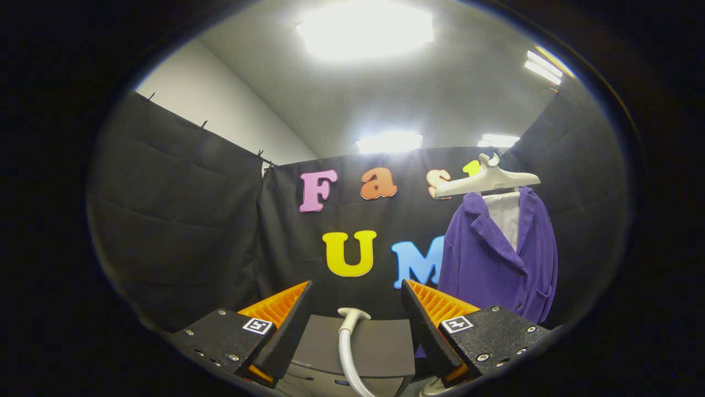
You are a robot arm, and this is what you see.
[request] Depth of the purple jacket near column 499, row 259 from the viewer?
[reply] 14.3 inches
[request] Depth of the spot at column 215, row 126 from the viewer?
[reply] 38.5 inches
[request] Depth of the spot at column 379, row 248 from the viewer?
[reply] 39.7 inches
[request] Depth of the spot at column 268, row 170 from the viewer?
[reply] 49.6 inches
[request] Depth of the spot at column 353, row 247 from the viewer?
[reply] 41.4 inches
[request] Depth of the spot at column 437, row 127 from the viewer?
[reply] 88.4 inches
